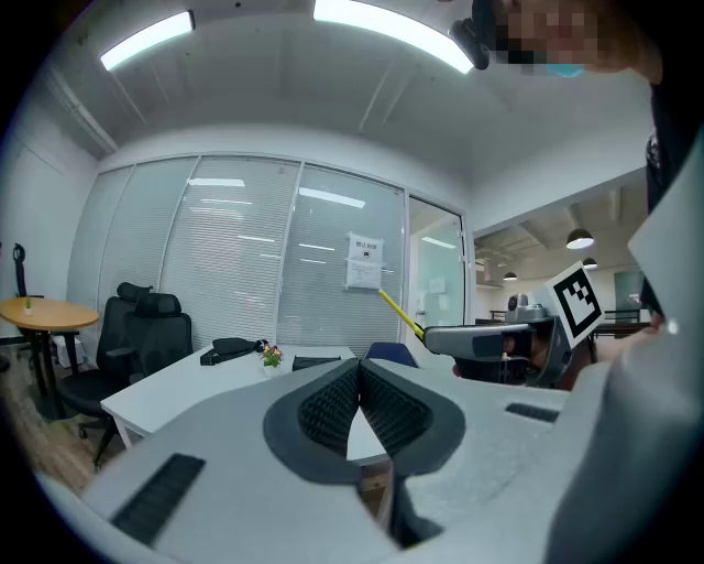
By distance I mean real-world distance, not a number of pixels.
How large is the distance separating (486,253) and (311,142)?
3970 millimetres

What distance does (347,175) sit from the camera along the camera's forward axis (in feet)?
4.766

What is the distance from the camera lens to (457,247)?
181.9cm

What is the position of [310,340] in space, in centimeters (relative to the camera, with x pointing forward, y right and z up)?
(123.6, -34.0, -48.0)

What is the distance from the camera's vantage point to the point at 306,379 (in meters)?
0.076

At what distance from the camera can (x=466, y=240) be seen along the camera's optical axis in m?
1.805

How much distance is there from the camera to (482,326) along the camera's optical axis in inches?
5.26

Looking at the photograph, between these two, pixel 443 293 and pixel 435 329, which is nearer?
pixel 435 329

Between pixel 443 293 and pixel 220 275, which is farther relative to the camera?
pixel 443 293

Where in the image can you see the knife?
(400, 312)

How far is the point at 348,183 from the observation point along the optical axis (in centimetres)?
144.7

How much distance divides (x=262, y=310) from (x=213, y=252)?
61.1 centimetres

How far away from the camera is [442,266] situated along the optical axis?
5.614ft

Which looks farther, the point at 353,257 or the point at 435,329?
the point at 353,257

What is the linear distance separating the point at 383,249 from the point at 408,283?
394 millimetres

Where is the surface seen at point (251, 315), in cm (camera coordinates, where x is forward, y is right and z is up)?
(112.5, -77.7, -27.1)

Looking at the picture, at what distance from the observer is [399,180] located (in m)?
1.606

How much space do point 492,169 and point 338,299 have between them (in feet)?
8.012
